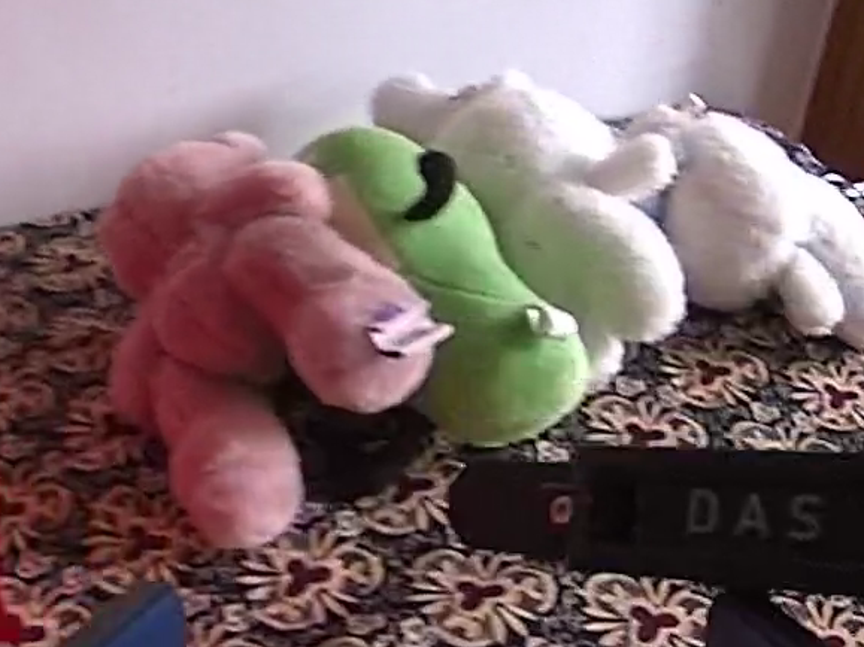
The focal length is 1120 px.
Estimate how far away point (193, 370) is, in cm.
35.4
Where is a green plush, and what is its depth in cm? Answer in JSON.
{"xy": [512, 367], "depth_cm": 34.7}
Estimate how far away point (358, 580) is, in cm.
33.6
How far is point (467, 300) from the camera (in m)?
0.348
